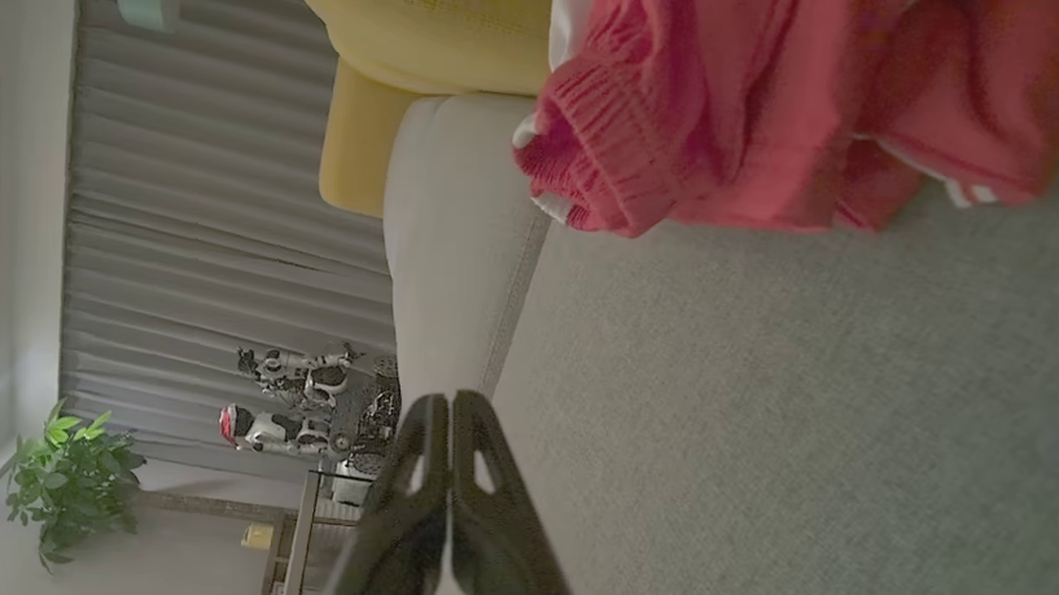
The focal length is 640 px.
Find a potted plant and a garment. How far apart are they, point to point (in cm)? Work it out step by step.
Potted plant: pixel (77, 464), depth ~ 345.3 cm
Garment: pixel (832, 49), depth ~ 12.9 cm
Gap across the image ~ 216.9 cm
Depth gap = 345.3 - 12.9 = 332.4 cm
Total distance = sqrt(gap across the image**2 + depth gap**2) = sqrt(216.9**2 + 332.4**2) = 396.9 cm
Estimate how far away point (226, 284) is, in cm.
395.6
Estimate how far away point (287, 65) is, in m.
3.525
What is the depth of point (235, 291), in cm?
397.4
